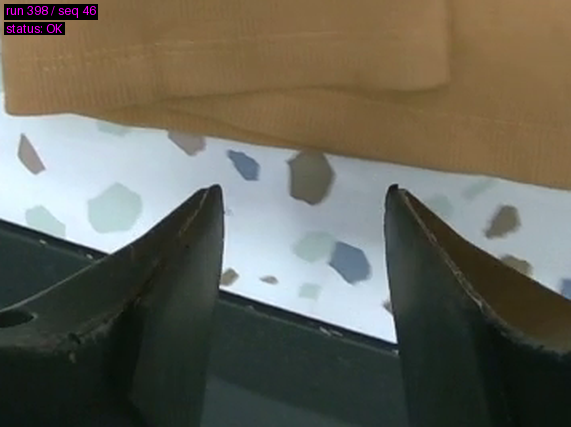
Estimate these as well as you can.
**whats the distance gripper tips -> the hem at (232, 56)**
roughly 5.1cm

